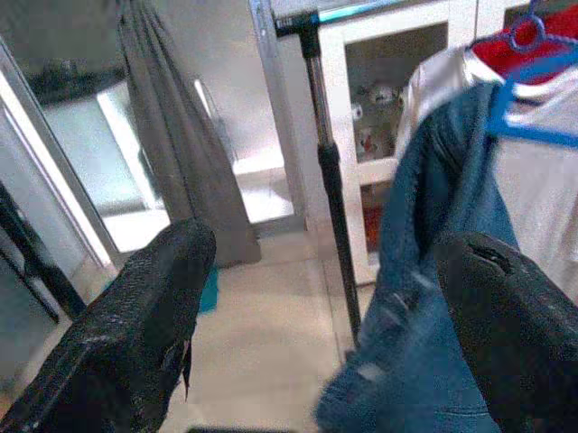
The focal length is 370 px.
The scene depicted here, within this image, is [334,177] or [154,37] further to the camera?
[154,37]

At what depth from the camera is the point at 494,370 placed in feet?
0.25

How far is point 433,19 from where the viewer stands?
0.81 metres

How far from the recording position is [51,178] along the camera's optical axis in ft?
4.85

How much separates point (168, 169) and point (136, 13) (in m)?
0.47

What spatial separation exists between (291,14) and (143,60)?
795mm

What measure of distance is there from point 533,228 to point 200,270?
0.63m

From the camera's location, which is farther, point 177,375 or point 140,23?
point 140,23

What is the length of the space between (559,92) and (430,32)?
44.4 cm

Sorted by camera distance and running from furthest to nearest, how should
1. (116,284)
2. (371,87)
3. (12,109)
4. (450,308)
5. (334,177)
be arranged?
(12,109), (371,87), (334,177), (450,308), (116,284)

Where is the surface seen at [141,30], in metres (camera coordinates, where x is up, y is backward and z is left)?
(0.539, -1.041, 0.432)

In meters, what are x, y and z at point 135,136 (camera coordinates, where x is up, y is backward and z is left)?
(0.310, -1.391, 0.599)

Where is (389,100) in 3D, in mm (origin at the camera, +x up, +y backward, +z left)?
(326, -1015, -274)

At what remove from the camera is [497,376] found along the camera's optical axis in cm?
7.7

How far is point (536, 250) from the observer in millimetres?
585

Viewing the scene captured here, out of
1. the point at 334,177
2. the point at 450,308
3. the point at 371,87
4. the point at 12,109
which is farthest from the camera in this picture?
the point at 12,109

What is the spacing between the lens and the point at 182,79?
108.0cm

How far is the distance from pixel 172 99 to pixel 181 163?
0.734ft

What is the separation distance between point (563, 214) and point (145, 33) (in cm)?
110.3

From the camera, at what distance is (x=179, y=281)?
7.5 centimetres

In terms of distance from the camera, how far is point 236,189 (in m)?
1.28

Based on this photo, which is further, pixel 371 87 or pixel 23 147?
pixel 23 147

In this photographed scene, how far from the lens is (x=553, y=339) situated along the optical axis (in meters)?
0.06
